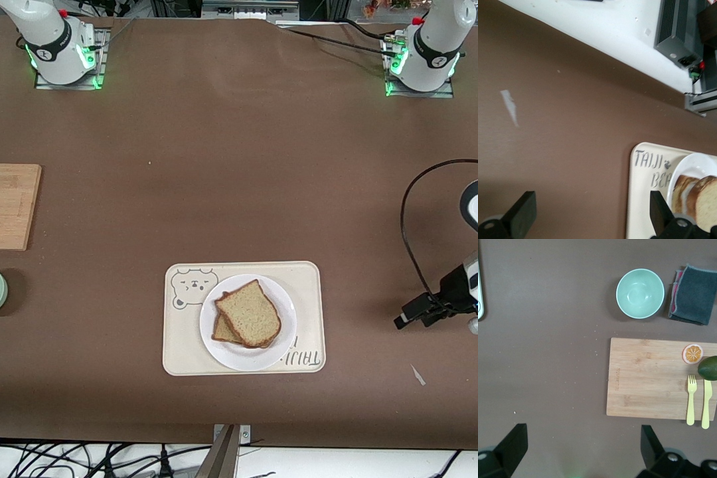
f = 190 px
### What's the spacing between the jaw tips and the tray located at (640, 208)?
That's about 9 in.

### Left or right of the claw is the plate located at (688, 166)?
Right, no doubt.

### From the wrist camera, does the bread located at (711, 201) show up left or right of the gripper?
Right.

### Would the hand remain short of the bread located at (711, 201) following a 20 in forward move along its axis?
No

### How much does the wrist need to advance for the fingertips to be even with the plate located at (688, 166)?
I'd say 10 in.

